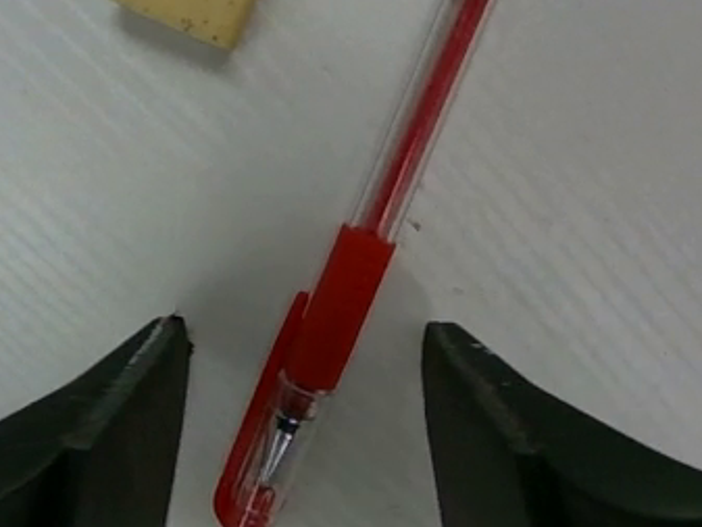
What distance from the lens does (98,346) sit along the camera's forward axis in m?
0.15

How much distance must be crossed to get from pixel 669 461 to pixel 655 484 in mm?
10

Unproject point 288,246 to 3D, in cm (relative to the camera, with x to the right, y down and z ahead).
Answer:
(-1.1, -0.3, 15.0)

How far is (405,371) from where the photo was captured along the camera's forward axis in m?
0.16

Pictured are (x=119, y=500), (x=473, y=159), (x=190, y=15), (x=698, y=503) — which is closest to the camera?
(x=698, y=503)

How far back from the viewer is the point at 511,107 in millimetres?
147

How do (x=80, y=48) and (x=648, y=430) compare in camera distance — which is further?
(x=648, y=430)

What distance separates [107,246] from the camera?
0.15 m

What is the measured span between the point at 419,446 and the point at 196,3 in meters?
0.09

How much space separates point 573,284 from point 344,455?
0.178ft

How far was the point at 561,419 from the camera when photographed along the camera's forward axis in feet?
0.32

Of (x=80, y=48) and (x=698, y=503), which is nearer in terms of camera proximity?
(x=698, y=503)

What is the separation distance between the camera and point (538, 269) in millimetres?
155

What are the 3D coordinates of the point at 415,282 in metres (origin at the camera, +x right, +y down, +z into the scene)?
(0.012, 0.003, 0.153)

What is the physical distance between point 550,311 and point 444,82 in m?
0.05

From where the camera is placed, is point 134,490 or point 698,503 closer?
point 698,503

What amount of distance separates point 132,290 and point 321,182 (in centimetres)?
4.0

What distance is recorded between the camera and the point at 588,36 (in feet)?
0.48

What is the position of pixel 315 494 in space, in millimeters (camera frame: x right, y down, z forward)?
(-7, 45, 162)

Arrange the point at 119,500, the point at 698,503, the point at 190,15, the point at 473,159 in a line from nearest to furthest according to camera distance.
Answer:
the point at 698,503 < the point at 119,500 < the point at 190,15 < the point at 473,159

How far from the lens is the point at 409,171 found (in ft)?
0.48

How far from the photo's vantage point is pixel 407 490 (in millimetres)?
163

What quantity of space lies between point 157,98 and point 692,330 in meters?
0.11
